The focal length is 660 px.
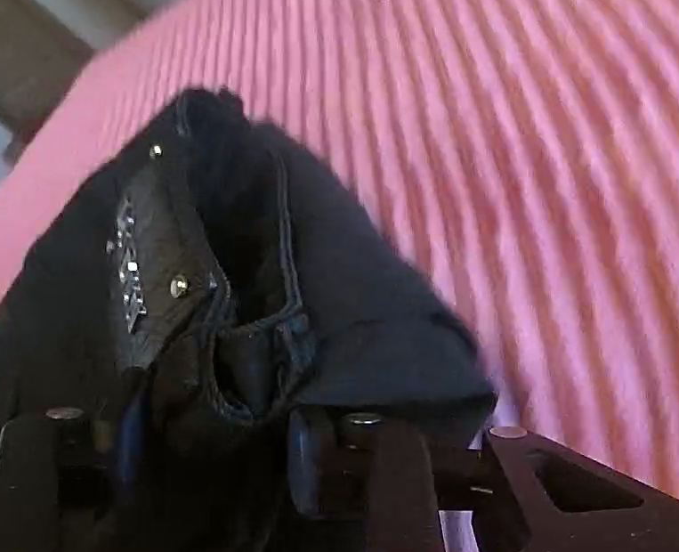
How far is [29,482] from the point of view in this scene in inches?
2.81

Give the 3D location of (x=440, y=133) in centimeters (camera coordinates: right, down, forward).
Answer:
(4.0, -5.5, 25.6)

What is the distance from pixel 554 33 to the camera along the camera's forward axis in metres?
0.24

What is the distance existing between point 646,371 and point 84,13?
272.5 centimetres

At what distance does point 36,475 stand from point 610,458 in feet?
0.44

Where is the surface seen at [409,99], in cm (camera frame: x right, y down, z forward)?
(3.2, -7.5, 27.9)

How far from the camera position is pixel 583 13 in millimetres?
238

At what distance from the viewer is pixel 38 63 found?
266.0cm

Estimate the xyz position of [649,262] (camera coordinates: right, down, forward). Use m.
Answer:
(0.088, -0.003, 0.175)

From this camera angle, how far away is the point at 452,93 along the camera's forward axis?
263 millimetres

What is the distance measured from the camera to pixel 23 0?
2.37 m

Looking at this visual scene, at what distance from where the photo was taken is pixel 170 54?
0.48 m

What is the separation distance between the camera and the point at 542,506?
0.07 meters

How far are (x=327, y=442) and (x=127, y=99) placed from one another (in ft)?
1.49

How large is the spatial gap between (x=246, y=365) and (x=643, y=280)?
0.376ft

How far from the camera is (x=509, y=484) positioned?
80 mm
